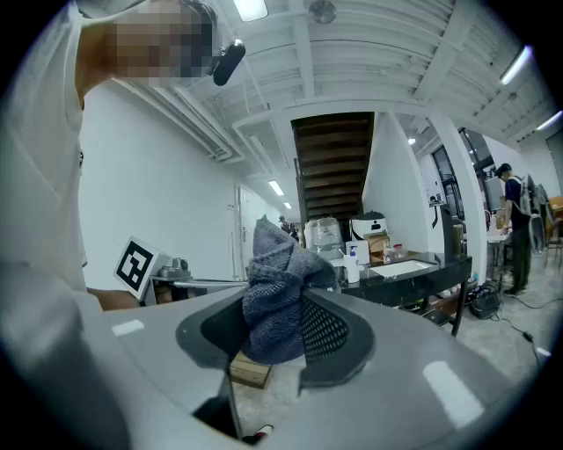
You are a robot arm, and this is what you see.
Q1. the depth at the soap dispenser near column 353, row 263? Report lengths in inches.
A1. roughly 25.7 in

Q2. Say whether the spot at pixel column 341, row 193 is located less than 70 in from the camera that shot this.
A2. no

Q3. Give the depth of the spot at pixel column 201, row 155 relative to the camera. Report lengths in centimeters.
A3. roughly 173.5 cm

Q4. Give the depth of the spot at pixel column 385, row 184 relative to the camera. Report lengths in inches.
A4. roughly 67.5 in

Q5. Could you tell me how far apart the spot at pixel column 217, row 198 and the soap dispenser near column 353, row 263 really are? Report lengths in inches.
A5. roughly 81.7 in

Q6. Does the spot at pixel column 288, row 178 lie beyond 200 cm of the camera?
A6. yes

